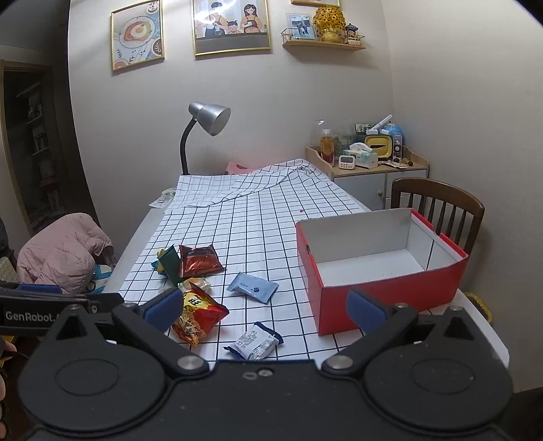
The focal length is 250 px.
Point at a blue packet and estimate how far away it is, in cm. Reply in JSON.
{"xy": [259, 288], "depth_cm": 48.7}
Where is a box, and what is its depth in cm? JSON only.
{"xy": [391, 254], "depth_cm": 55.1}
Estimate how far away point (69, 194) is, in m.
2.18
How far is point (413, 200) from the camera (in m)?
1.04
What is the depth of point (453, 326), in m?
0.07
